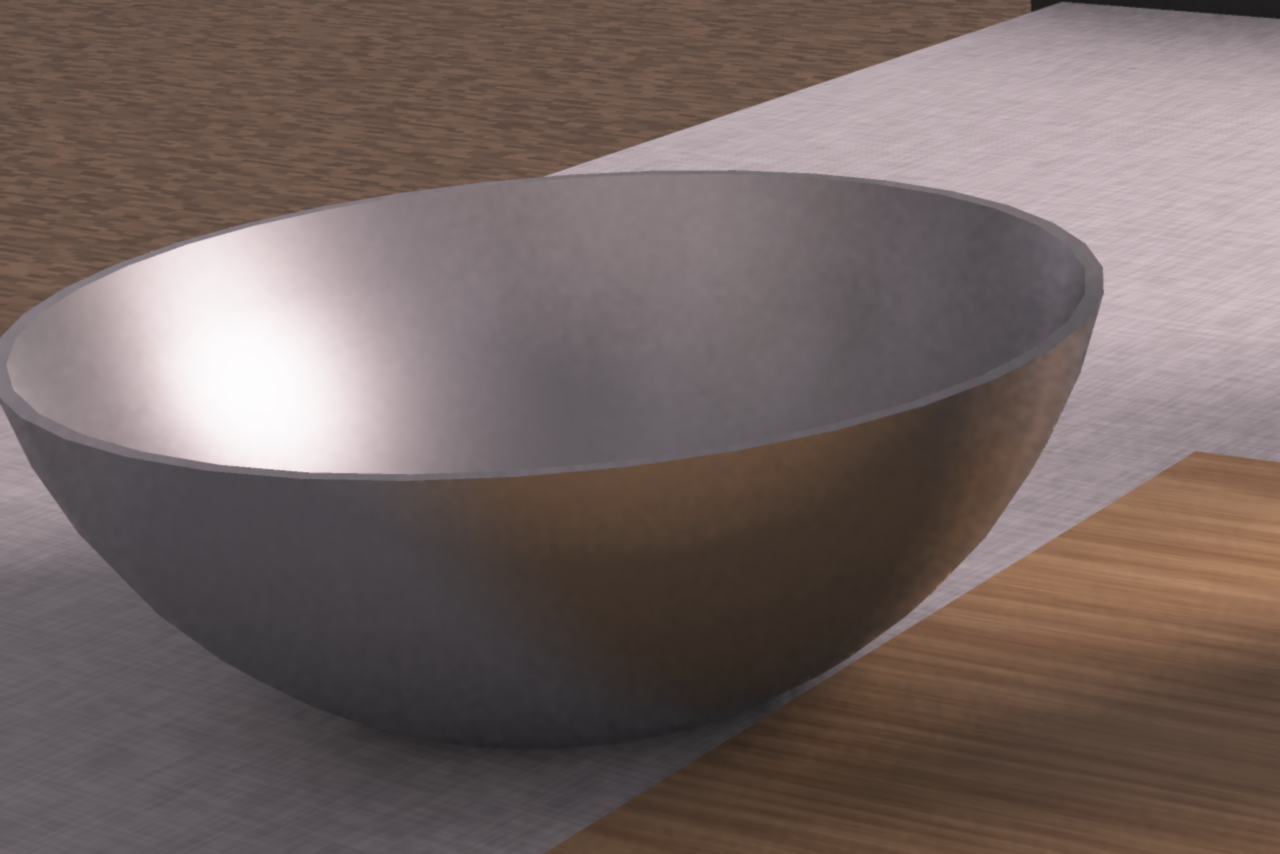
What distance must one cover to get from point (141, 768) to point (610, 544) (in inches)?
4.30

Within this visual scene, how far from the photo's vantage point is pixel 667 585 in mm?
545

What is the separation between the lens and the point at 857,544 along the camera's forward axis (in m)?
0.556

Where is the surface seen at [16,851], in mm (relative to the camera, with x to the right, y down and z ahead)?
(-97, 66, 575)

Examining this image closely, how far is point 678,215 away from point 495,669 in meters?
0.164

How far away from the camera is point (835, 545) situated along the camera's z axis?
55.3 centimetres

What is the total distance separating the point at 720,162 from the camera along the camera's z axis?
0.984m

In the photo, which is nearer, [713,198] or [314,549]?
[314,549]

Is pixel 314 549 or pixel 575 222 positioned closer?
pixel 314 549

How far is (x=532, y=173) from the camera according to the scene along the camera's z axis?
13.348ft

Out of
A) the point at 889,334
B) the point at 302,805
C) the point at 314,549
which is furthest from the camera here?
the point at 889,334

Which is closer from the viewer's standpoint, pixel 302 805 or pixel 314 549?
pixel 314 549

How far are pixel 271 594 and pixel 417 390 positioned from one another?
0.142m

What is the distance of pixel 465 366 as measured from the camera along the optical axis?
69.6 centimetres

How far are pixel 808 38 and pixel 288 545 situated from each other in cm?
415.8

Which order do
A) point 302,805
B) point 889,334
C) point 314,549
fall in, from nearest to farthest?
point 314,549 → point 302,805 → point 889,334

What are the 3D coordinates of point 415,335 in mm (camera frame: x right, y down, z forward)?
(-42, -17, 696)

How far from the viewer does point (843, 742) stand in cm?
59.0

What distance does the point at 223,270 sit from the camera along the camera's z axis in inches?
26.75

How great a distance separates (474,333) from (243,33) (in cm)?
434.1

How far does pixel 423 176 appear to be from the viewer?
409.4cm

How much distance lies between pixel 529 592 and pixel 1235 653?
13.6 centimetres

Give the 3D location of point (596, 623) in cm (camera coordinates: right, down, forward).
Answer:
(-0.6, 2.9, 54.9)
